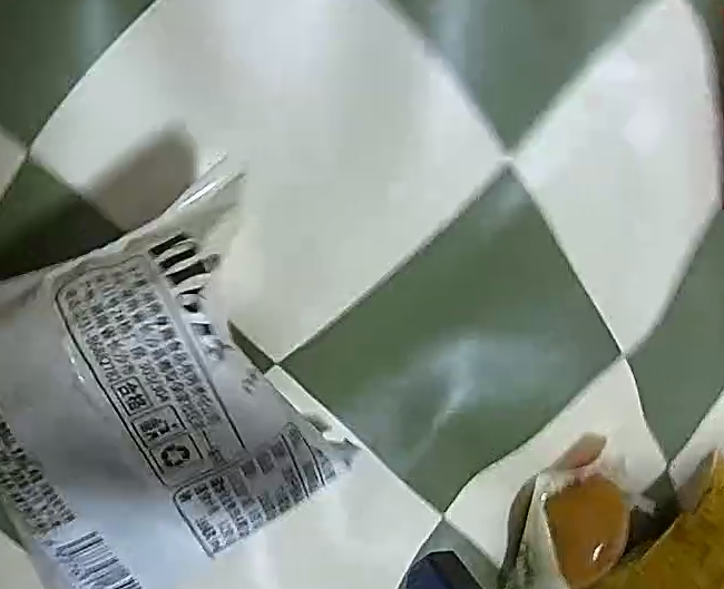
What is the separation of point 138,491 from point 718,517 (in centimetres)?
23.7

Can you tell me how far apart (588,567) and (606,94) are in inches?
5.64

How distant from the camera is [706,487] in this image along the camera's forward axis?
0.241m

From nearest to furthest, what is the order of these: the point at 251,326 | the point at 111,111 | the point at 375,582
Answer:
1. the point at 111,111
2. the point at 251,326
3. the point at 375,582

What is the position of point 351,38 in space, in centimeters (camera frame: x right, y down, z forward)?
(0.0, -4.4, 11.3)

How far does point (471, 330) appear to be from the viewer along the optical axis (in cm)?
15.1

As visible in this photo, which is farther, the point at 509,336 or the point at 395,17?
the point at 509,336

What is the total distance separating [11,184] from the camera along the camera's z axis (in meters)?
0.097

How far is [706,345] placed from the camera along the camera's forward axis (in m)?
0.200

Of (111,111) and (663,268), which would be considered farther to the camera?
(663,268)

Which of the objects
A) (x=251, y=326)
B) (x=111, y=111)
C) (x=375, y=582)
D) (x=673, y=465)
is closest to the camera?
(x=111, y=111)

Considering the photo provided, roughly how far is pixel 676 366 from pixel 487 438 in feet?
0.241

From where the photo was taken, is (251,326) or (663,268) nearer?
(251,326)

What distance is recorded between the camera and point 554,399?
174mm

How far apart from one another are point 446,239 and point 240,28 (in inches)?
2.31

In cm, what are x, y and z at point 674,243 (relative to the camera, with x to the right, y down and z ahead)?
(8.8, -1.5, 17.3)

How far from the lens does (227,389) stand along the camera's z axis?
12.4 cm

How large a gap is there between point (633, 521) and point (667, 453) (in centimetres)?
3.0

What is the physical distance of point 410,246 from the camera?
135 millimetres

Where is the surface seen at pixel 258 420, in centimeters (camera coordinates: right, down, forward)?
(-2.0, 2.4, 12.9)

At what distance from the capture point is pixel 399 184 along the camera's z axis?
5.06 inches

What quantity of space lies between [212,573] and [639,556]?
0.589 feet

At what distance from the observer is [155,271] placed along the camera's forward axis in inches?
4.37
